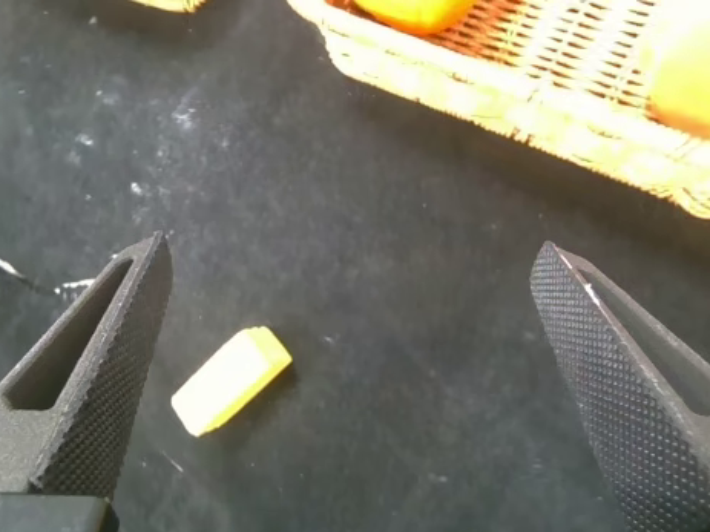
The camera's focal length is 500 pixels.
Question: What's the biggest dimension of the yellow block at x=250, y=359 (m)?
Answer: Roughly 0.072m

